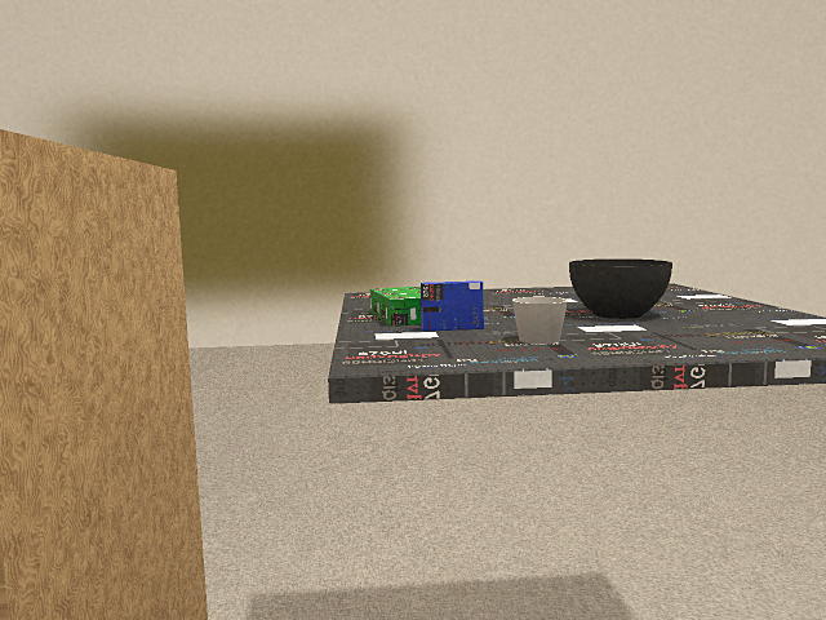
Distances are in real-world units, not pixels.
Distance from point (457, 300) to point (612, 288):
238mm
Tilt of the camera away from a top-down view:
82 deg
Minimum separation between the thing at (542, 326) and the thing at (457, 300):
75mm
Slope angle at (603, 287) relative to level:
72 deg
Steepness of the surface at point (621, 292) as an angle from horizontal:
67 deg
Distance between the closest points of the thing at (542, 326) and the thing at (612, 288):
142mm
